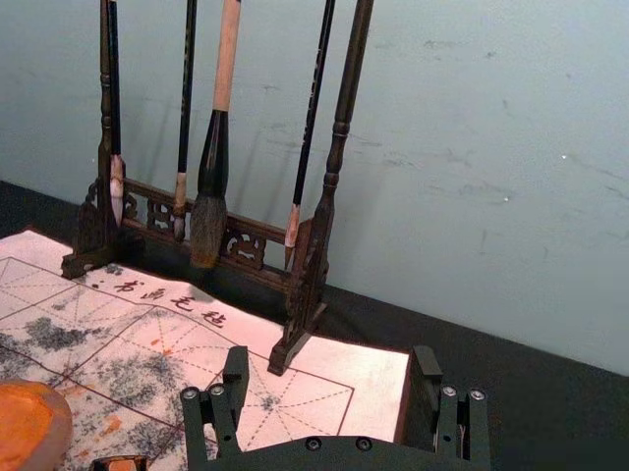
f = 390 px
Question: Guess how far the spot at (x=278, y=175) is from the lens.
Answer: ~0.469m

Question: Could you estimate how far the spot at (x=416, y=307) is from the camera?
Answer: ~0.451m

Question: Which is nearest the camera out of the spot at (x=621, y=345) and the spot at (x=62, y=371)?
Answer: The spot at (x=62, y=371)

Question: Please estimate how far the spot at (x=402, y=148) lies from the spot at (x=621, y=166).
Answer: ~0.199m

Question: What's the camera depth reading for the spot at (x=218, y=283)?
Answer: ~0.437m

Question: Check whether the distance from the camera to the spot at (x=621, y=166) exceeds 0.23m. True or false?
Answer: True

Question: What's the depth to the spot at (x=402, y=148)?
Answer: ~0.409m

Question: need distance the spot at (x=218, y=283) to the spot at (x=62, y=371)
Answer: ~0.176m

